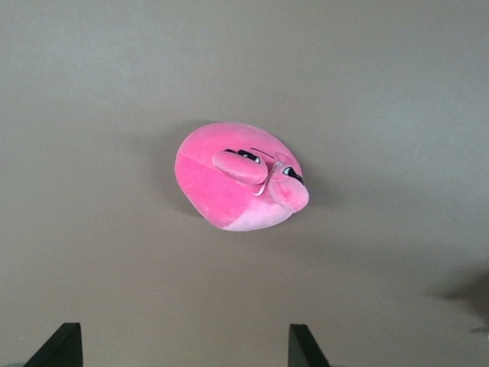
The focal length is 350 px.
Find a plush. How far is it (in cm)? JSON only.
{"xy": [238, 173], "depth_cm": 38.2}
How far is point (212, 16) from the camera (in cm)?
50.7
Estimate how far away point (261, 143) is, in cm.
46.1
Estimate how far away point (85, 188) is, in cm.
58.6
